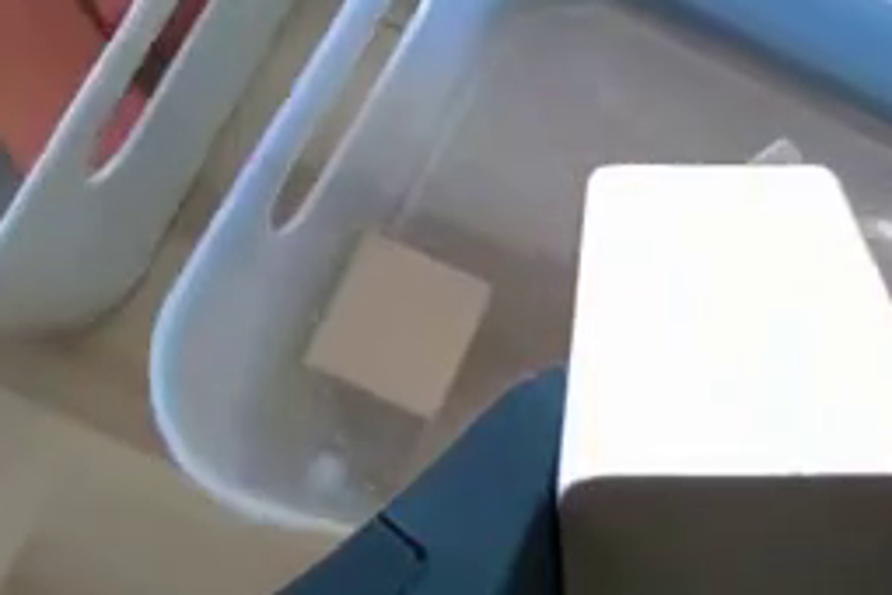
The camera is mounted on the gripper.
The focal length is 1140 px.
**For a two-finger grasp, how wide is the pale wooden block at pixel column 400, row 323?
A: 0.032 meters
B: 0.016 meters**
A

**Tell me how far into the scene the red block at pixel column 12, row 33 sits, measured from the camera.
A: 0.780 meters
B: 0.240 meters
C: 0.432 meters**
B

